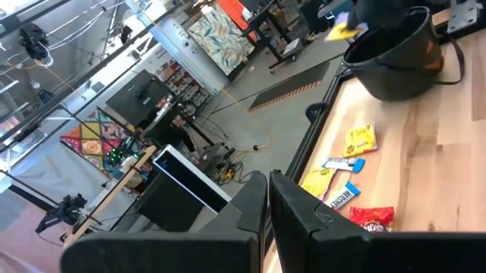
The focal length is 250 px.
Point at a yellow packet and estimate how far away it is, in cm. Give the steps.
Location: (360, 140)
Edges: (345, 143), (375, 135)
Apparent size = sqrt((375 - 345)^2 + (143 - 135)^2) = 31 px
Physical size ≈ 6.6 cm
Depth = focal length * physical size / apparent size = 250 * 6.6 / 31 = 53.2 cm
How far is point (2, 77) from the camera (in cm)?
350.3
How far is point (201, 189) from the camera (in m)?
1.77
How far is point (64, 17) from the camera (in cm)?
385.8
